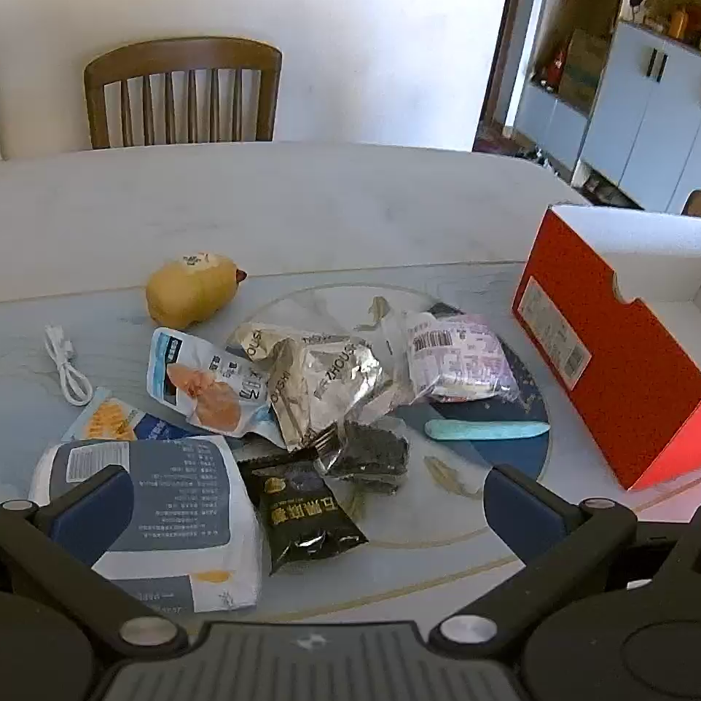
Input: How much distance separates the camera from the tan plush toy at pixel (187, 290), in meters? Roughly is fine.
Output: Looks like 0.39 m.
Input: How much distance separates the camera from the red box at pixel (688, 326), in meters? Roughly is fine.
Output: Looks like 0.49 m.
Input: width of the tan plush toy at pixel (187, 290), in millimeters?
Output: Around 50 mm, I'd say.
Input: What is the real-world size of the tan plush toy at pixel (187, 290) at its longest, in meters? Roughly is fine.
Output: Somewhere around 0.08 m.
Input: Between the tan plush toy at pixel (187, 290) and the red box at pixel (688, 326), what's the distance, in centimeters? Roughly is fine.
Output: Looks like 52 cm.
